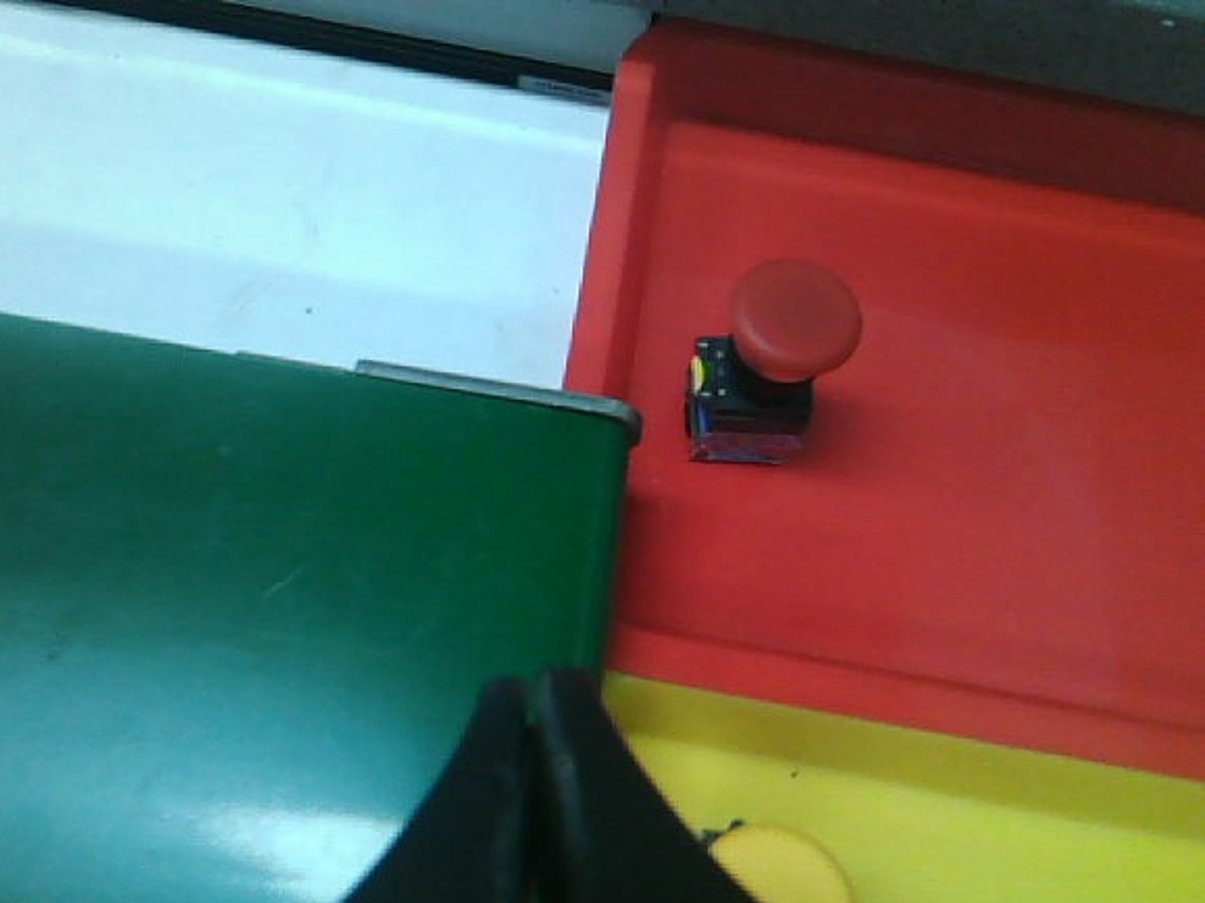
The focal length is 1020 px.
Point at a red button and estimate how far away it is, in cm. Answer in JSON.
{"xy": [771, 371], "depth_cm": 29.0}
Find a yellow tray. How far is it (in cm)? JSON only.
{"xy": [995, 831], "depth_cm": 31.2}
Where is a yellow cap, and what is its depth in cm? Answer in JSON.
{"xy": [783, 885], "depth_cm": 23.1}
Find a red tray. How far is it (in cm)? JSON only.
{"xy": [1041, 521], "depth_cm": 35.5}
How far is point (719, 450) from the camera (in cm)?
34.3
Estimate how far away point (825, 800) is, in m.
0.312
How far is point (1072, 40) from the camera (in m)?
0.342
